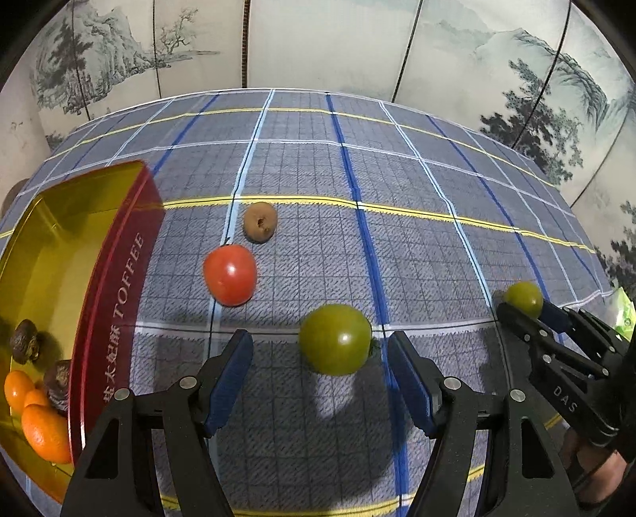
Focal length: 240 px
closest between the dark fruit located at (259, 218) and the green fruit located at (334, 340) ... The green fruit
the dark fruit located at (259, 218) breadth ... 2 cm
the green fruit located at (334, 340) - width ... 3 cm
